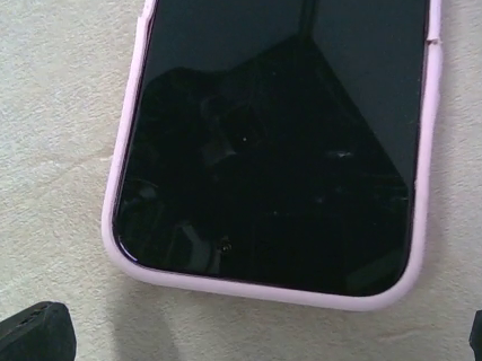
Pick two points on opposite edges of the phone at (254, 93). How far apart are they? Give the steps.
Real size ≈ 7.6 cm
Edges: (127, 81), (435, 112)
Size in pixels = √((435 - 127)² + (112 - 81)²) = 310 px
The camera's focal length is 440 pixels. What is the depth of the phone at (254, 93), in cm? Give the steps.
Depth = focal length · real size / size in pixels = 440 · 7.6 / 310 = 10.8 cm
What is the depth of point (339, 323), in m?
0.108
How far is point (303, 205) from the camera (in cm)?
10.3
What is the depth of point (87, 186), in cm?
11.7
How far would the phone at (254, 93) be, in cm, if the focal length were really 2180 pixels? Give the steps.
Depth = focal length · real size / size in pixels = 2180 · 7.6 / 310 = 53.4 cm
